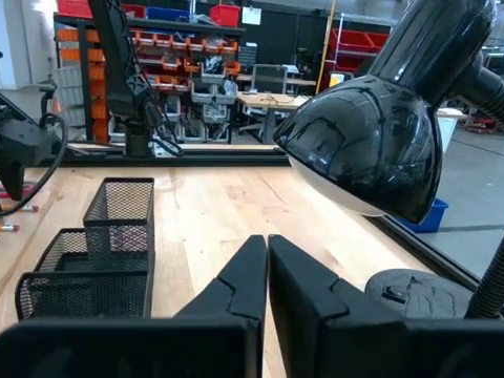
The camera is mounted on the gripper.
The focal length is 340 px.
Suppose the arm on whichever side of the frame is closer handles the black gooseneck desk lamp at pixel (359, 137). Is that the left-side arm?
no
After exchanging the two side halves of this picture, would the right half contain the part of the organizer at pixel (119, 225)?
yes
